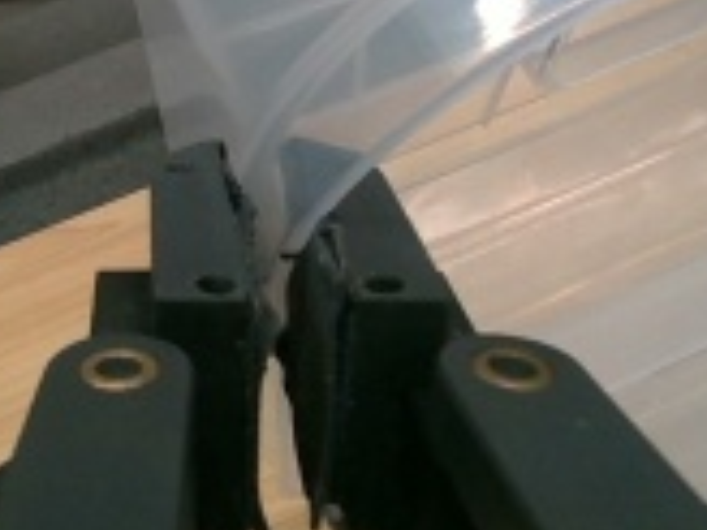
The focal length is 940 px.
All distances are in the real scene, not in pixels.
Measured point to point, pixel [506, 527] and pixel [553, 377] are 0.6 inches apart.
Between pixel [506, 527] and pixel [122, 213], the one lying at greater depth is pixel [122, 213].
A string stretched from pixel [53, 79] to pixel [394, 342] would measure 63.2 inches.
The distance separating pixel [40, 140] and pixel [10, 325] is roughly 44.1 inches.
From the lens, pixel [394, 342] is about 3.3 inches away.
